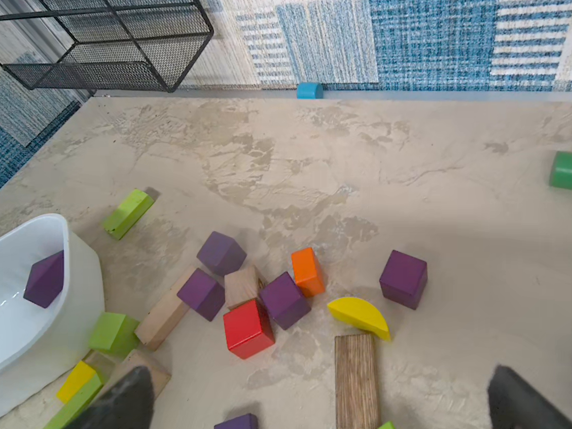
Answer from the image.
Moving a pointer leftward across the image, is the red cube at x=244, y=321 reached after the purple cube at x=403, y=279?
Yes.
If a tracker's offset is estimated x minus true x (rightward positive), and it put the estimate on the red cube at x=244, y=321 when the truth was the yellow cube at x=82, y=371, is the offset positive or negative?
Positive.
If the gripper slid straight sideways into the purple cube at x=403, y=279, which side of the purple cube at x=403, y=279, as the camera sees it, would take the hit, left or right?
Left.
